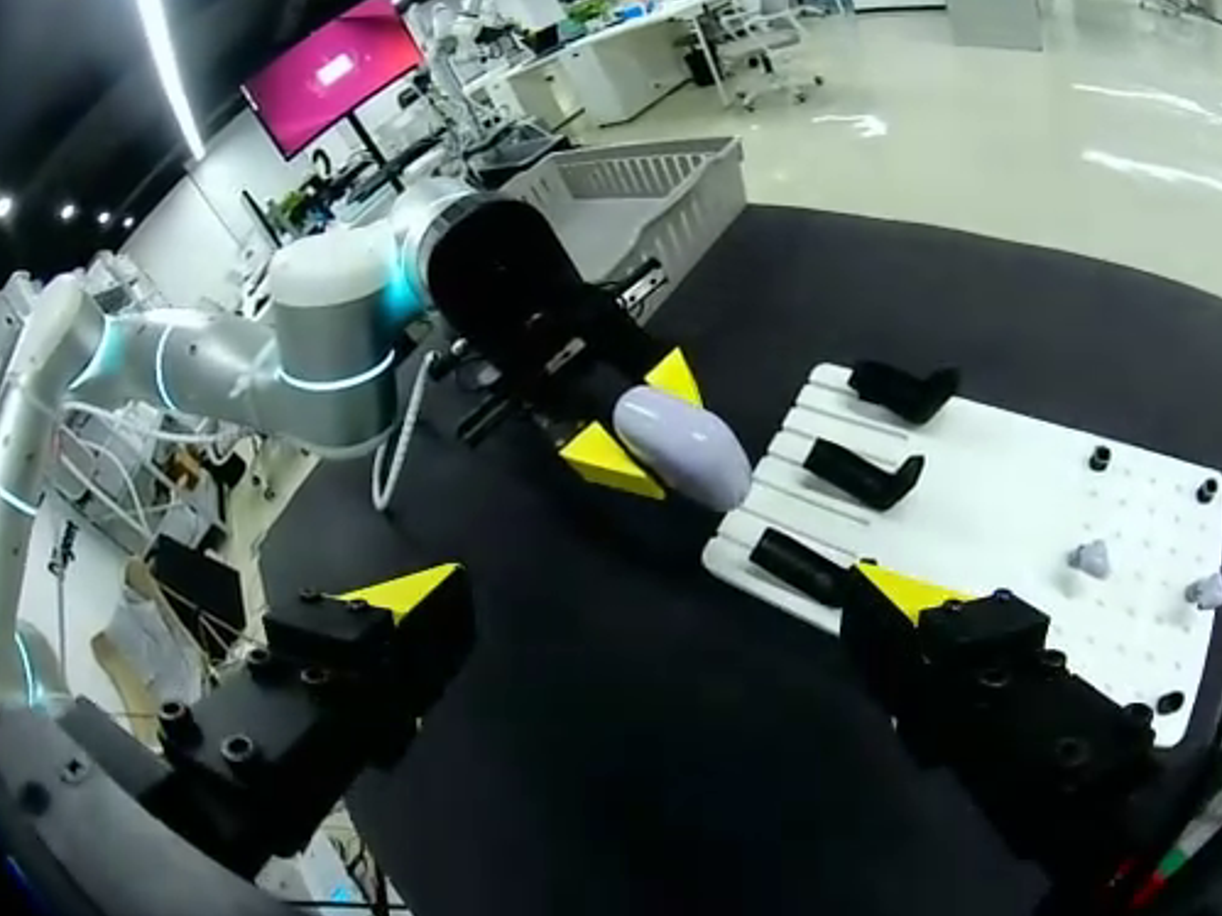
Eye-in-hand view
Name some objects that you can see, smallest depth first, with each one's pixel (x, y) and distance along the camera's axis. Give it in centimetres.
- gray plastic knob: [1093, 559]; 16.8 cm
- black plastic holder: [873, 486]; 25.3 cm
- black plastic holder: [917, 400]; 27.2 cm
- gray plastic crate: [615, 209]; 64.4 cm
- white desk: [525, 91]; 370.4 cm

